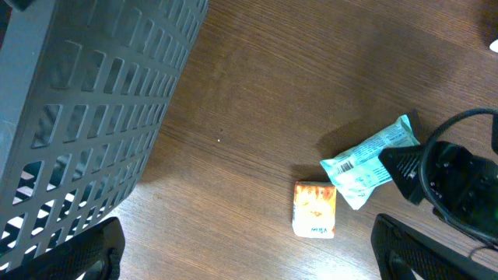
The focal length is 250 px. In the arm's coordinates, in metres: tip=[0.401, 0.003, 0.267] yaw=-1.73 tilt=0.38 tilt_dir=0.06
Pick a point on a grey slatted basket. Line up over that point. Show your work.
Grey slatted basket: at (94, 53)
Where the gripper would land: (265, 148)
Error right in the picture ~ -0.099 m
Error up in the picture ~ 0.080 m
Picture right, in the arm's axes = (cos(yaw), sin(yaw)) = (cos(-1.73), sin(-1.73)) = (-0.159, -0.987)
Picture up, in the arm's axes = (-sin(yaw), cos(yaw)) = (0.987, -0.159)
Move = error right * picture right + error up * picture up = -0.099 * (-0.159, -0.987) + 0.080 * (0.987, -0.159) = (0.095, 0.085) m
Goal = tip + move = (0.401, 0.003) + (0.095, 0.085) = (0.496, 0.088) m
Distance to move = sqrt(0.095**2 + 0.085**2) = 0.127 m
Lined up already (within 0.02 m)? 0.127 >= 0.02, so no
